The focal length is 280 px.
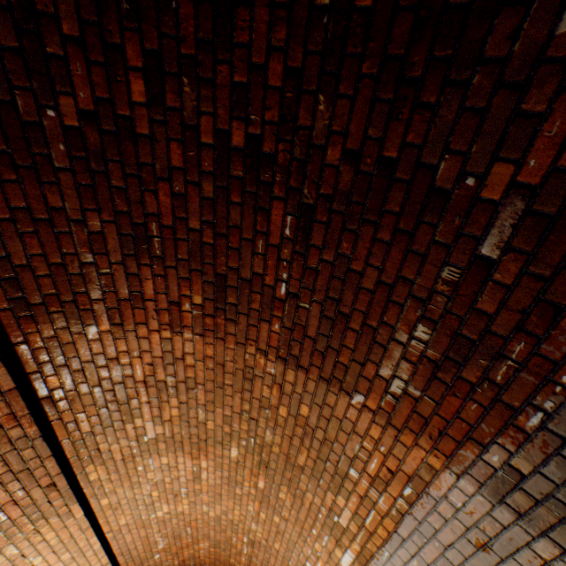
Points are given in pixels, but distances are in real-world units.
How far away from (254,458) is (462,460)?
227 cm

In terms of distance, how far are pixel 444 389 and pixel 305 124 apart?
5.32 ft

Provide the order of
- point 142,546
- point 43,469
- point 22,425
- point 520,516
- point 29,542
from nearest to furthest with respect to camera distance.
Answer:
point 520,516, point 22,425, point 43,469, point 29,542, point 142,546

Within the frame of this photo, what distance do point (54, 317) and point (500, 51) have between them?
2.95 m

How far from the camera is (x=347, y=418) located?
85.6 inches

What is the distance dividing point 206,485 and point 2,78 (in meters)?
4.41

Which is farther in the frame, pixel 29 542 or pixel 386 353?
pixel 29 542

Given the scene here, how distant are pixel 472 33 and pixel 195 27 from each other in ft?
4.04

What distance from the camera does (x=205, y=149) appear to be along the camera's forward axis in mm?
1671

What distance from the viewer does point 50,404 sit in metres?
2.48

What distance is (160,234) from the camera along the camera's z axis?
6.43 feet

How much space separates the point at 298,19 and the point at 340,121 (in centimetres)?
47

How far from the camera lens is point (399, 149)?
4.36 ft

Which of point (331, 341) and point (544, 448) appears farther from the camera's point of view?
point (331, 341)

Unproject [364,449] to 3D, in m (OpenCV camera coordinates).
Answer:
(0.62, 1.27, 2.15)

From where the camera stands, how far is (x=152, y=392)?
2777 mm

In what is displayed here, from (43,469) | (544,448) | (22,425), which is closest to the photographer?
(544,448)

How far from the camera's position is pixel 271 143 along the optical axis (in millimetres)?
1582

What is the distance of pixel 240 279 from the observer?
207 centimetres

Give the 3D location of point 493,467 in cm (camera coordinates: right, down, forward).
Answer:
(111, 98, 150)

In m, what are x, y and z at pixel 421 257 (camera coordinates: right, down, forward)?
(0.70, -0.13, 1.43)

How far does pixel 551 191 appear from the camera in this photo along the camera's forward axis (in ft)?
3.44
